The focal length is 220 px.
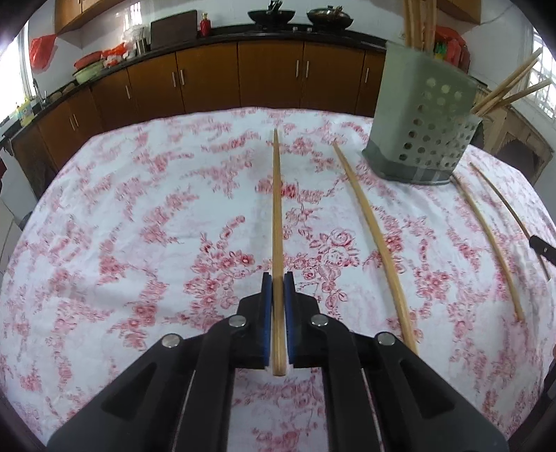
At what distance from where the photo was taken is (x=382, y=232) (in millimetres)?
166

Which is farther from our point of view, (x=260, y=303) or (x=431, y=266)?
(x=431, y=266)

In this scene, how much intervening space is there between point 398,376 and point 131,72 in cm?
166.6

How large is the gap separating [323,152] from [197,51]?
4.107ft

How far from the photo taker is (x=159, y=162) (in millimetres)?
223

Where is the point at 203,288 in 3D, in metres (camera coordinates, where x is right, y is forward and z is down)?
(-0.050, 0.133, 0.041)

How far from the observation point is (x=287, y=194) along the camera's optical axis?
191 millimetres

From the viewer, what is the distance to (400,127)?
0.546 ft

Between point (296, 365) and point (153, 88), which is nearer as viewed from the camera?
point (296, 365)

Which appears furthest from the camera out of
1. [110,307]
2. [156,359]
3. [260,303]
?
[110,307]

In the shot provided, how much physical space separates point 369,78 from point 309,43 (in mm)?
439

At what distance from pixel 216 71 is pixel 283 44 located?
0.427m

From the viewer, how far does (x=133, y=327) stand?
109mm

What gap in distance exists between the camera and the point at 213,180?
0.659 ft

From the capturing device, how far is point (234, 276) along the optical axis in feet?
0.458

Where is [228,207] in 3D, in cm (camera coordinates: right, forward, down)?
(-4.2, 17.9, -1.6)

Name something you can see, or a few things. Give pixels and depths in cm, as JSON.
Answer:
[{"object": "bamboo chopstick", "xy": [276, 207], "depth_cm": 16.7}, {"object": "floral tablecloth", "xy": [155, 226], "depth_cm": 16.4}, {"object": "grey-green perforated holder", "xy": [419, 126], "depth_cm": 15.9}]

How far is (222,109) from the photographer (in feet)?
4.003
